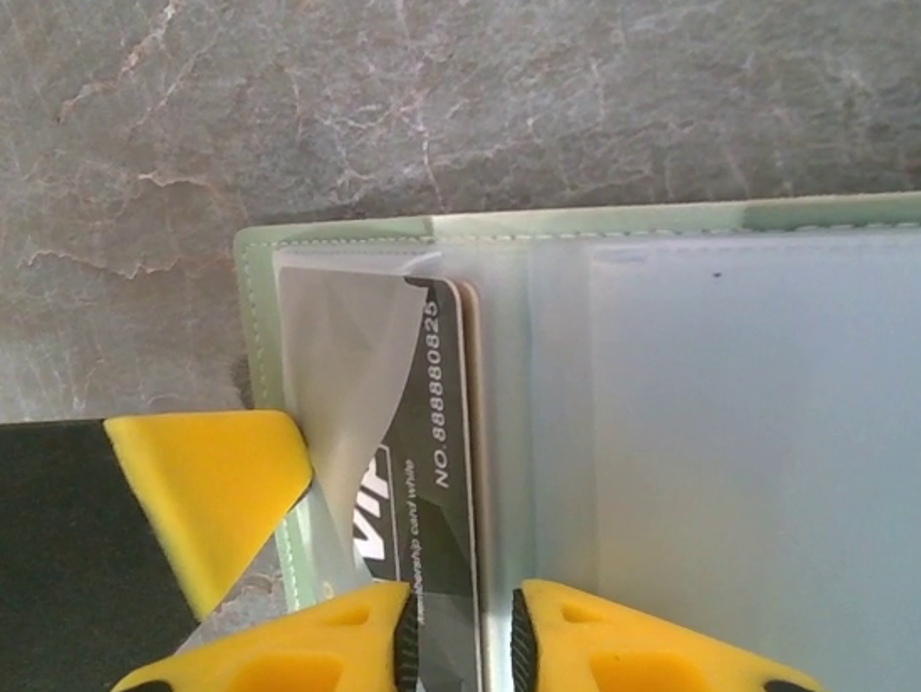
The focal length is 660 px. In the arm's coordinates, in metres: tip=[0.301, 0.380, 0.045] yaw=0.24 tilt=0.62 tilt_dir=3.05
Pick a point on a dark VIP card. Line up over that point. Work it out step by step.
Dark VIP card: at (431, 417)
Spot straight below the gripper: (502, 574)
Error right in the picture ~ -0.014 m
Error up in the picture ~ 0.023 m
Picture right, in the arm's axes = (cos(yaw), sin(yaw)) = (cos(0.24), sin(0.24)) = (0.971, 0.238)
Picture up, in the arm's axes = (-sin(yaw), cos(yaw)) = (-0.238, 0.971)
Move = error right * picture right + error up * picture up = -0.014 * (0.971, 0.238) + 0.023 * (-0.238, 0.971) = (-0.019, 0.019) m
New position = tip + move = (0.301, 0.380) + (-0.019, 0.019) = (0.282, 0.399) m
Distance to move = sqrt((-0.019)**2 + 0.019**2) = 0.027 m
Lined up to begin with (within 0.02 m)? 0.027 >= 0.02, so no
